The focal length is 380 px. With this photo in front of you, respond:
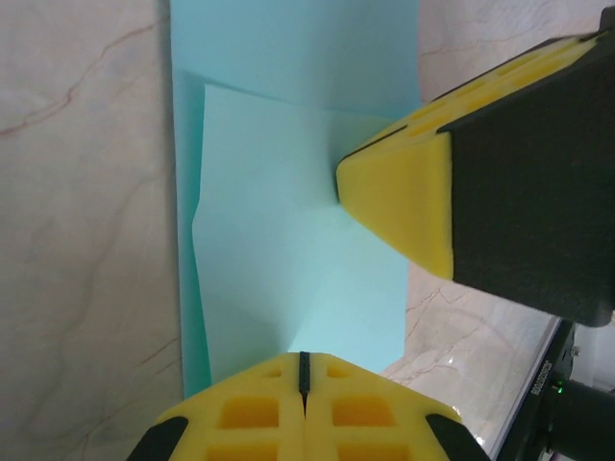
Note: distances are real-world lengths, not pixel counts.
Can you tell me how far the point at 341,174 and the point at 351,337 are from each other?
2.20 inches

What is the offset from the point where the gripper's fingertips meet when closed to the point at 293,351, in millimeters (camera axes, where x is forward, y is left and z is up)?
(14, 3, 1)

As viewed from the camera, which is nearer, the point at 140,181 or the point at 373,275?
the point at 140,181

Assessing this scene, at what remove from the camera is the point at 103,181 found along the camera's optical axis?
0.220 ft

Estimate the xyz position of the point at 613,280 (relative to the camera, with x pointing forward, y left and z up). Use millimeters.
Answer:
(75, -62, -10)

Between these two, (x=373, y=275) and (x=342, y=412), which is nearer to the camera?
(x=342, y=412)

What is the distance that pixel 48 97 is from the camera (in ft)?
0.196

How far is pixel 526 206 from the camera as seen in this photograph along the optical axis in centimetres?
7.4

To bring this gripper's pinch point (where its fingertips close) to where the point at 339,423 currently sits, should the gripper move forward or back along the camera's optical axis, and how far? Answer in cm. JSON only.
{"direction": "back", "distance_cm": 2.2}

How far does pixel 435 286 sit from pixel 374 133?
0.081 m

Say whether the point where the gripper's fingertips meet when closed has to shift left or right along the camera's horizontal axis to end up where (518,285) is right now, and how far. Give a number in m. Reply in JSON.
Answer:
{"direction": "right", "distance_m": 0.046}

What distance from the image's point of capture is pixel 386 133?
0.105m

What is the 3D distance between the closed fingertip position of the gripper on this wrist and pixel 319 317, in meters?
0.023

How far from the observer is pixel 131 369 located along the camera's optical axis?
2.94 inches

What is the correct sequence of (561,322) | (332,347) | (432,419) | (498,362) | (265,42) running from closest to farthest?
1. (432,419)
2. (265,42)
3. (332,347)
4. (498,362)
5. (561,322)

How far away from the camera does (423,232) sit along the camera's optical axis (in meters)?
0.086

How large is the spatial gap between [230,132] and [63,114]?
0.033m

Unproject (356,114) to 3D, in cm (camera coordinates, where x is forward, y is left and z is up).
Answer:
(11.4, -1.6, 3.5)

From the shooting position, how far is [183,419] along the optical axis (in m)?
0.062

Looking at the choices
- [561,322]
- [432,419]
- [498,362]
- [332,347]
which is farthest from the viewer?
[561,322]

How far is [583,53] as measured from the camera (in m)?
0.070

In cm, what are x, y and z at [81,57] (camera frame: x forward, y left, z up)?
(6.2, 3.7, 2.9)

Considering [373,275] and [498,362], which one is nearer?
[373,275]

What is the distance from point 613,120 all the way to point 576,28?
1.011 ft

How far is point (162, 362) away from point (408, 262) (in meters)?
0.100

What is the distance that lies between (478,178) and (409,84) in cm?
7.2

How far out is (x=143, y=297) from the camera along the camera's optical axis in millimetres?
75
